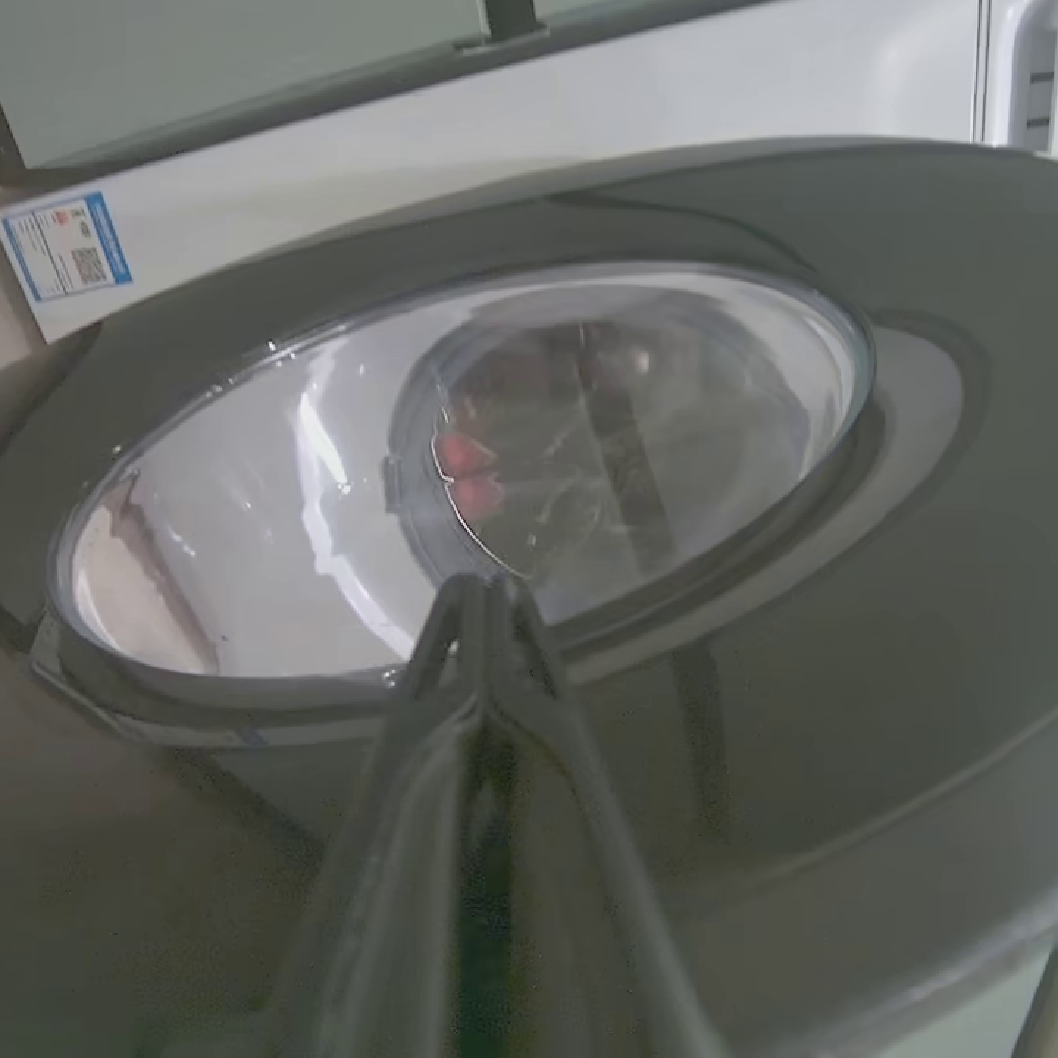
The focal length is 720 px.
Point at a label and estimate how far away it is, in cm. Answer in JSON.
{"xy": [60, 237], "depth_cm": 57.4}
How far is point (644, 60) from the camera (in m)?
0.41
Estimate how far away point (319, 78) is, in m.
0.47
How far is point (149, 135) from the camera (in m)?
0.52
